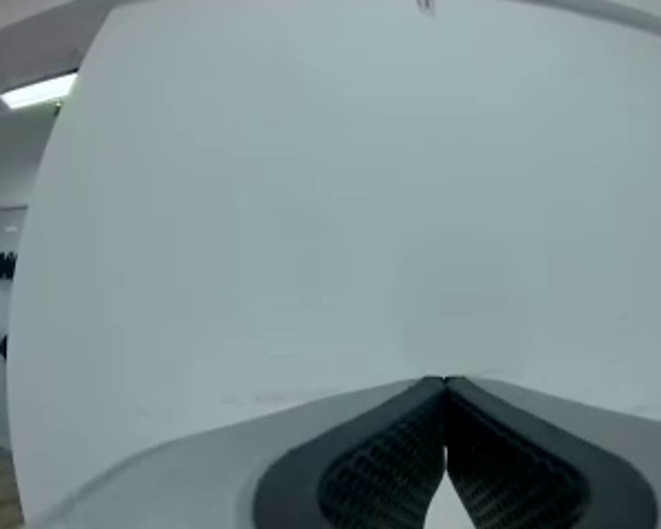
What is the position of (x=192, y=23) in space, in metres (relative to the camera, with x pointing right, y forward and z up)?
(-0.448, 0.847, 0.671)

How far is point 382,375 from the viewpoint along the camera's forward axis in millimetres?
582

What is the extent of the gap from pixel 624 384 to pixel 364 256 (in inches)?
23.94

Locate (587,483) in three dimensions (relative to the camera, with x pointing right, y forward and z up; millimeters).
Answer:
(41, 42, -41)

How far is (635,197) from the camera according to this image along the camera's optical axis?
1.895 feet

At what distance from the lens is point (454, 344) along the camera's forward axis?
1.889 feet

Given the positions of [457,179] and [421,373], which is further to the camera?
[457,179]

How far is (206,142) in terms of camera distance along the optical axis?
733 mm

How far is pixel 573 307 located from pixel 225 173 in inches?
30.65

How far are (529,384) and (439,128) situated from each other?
0.577 m

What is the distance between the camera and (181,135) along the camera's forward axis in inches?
29.37

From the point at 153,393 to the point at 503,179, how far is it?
32.46 inches

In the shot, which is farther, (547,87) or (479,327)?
(547,87)

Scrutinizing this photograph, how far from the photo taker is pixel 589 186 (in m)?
0.601

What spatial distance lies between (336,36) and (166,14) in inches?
22.39

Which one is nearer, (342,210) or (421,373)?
(421,373)

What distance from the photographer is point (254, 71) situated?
769 mm

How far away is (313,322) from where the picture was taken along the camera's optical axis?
0.618 metres

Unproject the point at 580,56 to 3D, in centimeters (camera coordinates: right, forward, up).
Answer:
(72.7, 69.1, 64.0)

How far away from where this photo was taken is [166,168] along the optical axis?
0.729m

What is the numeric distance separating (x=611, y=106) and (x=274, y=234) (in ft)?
3.146
